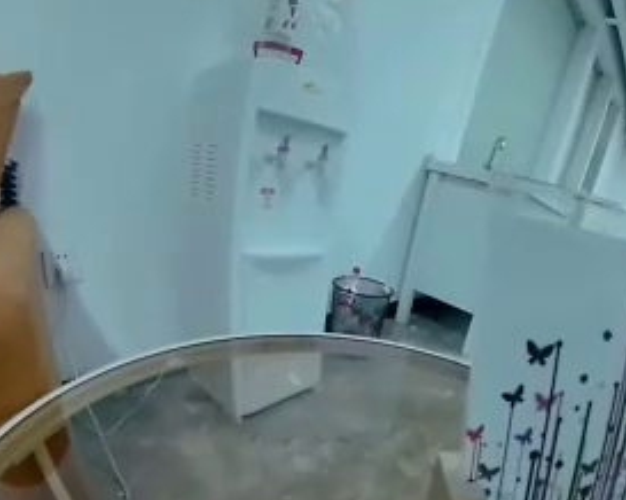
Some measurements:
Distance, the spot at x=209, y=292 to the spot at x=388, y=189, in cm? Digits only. 83.8
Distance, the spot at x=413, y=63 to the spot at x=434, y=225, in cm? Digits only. 65.9
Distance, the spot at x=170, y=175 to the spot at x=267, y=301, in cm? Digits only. 40.4
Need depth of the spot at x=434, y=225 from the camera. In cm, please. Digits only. 149.6
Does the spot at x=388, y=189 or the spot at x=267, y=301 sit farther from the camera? spot at x=388, y=189
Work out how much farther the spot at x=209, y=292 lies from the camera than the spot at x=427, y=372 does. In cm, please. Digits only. 47.4
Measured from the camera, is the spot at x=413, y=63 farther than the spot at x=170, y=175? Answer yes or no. yes
